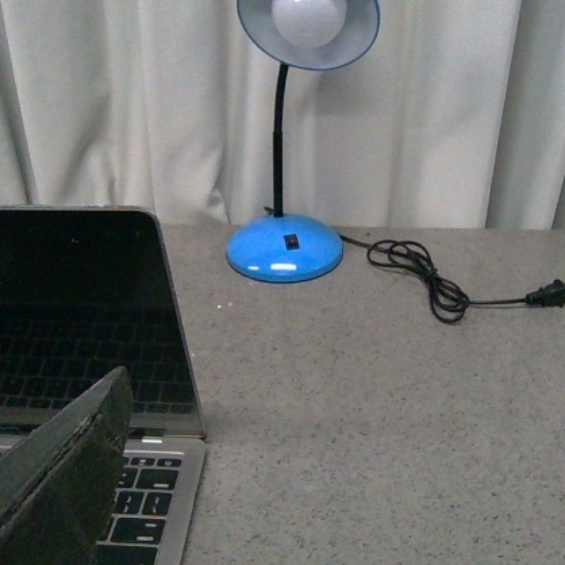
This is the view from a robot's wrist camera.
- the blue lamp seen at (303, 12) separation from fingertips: 37.9 centimetres
